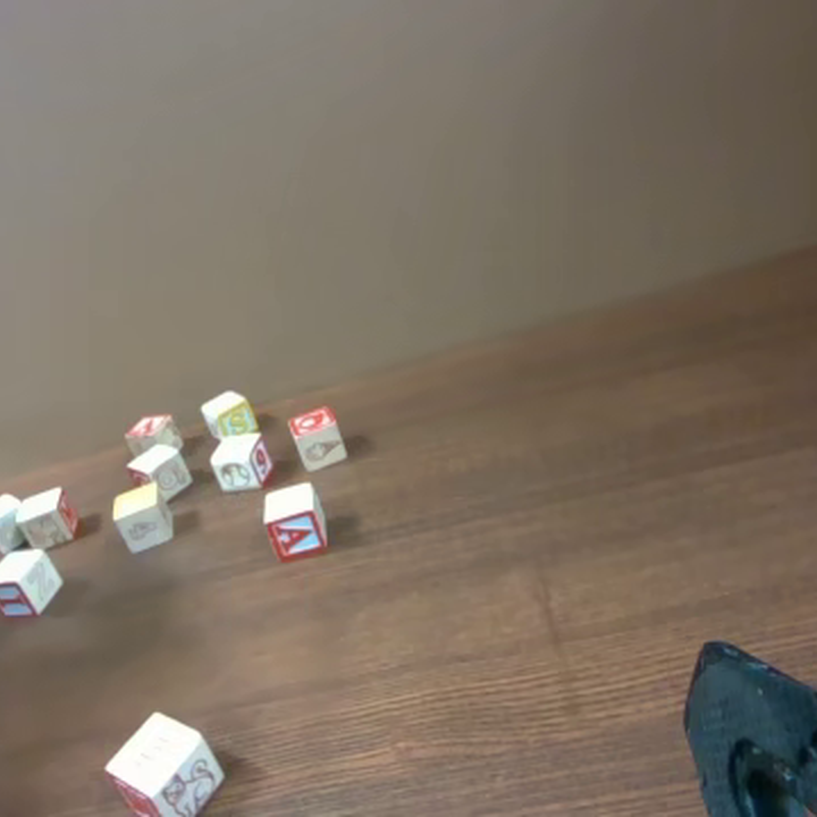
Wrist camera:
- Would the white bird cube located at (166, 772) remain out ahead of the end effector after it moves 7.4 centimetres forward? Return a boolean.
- True
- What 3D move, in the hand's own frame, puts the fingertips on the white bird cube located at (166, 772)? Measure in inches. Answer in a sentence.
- In the tool frame, the offset from the fingertips to the white bird cube located at (166, 772) is 2.6 inches to the left, 6.9 inches down and 5.0 inches forward.
